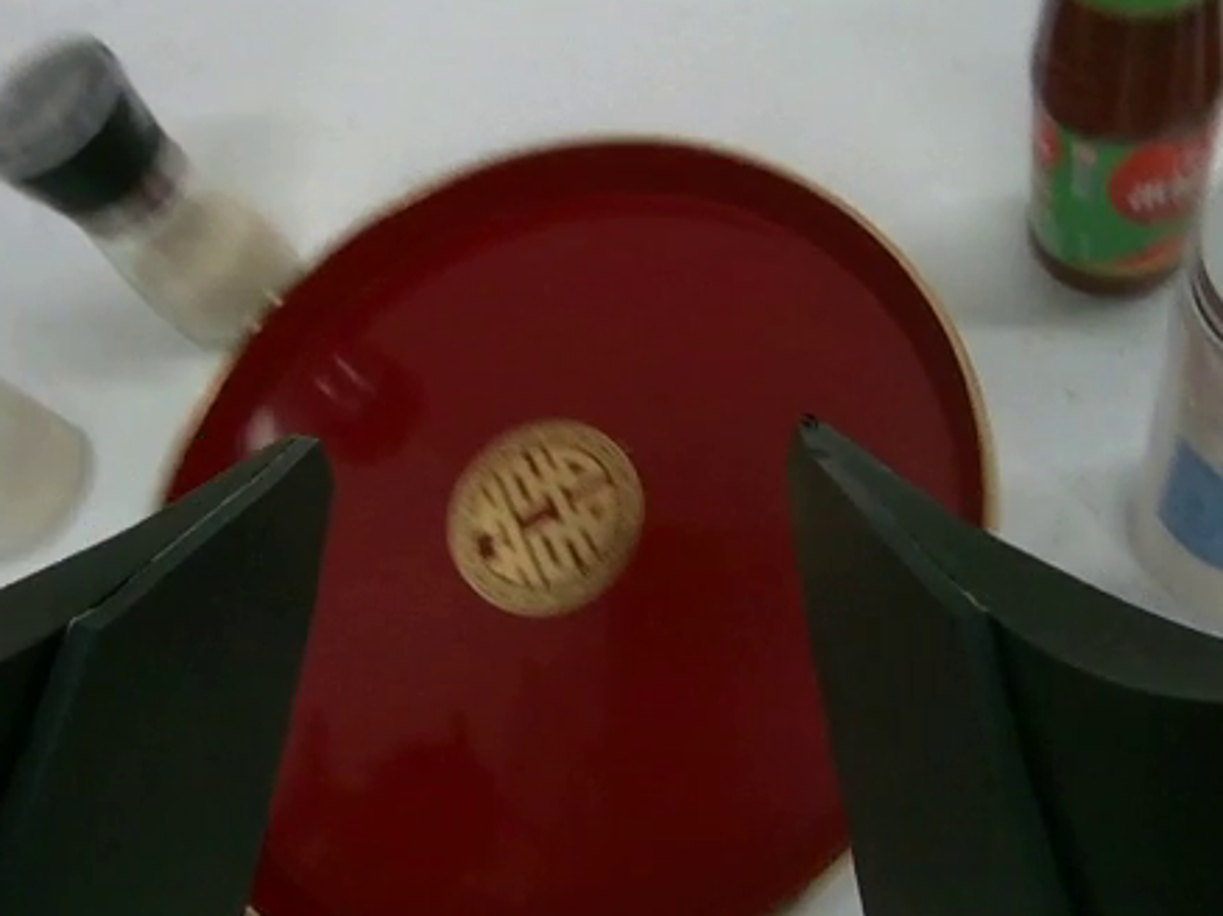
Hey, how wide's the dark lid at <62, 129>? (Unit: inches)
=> 2.5in
